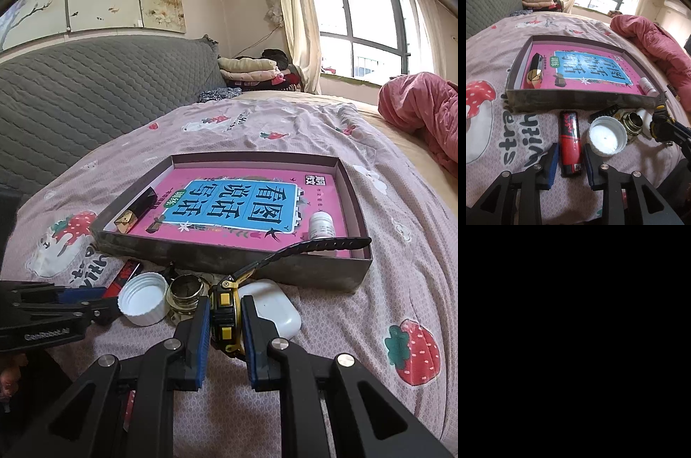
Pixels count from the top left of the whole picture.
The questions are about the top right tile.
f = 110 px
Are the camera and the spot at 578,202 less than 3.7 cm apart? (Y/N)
N
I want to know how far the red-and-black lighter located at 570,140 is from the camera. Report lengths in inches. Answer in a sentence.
The red-and-black lighter located at 570,140 sits 4.5 in from the camera.
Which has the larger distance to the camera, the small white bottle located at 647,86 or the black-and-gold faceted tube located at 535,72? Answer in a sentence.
For the small white bottle located at 647,86 versus the black-and-gold faceted tube located at 535,72, the deeper object is the small white bottle.
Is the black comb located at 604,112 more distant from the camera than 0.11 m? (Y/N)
Y
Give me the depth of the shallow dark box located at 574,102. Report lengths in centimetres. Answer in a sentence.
The distance between the lens and the shallow dark box located at 574,102 is 13.3 cm.
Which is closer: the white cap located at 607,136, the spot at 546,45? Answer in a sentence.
Looking at the white cap located at 607,136 and the spot at 546,45, the camera sits closer to the white cap located at 607,136.
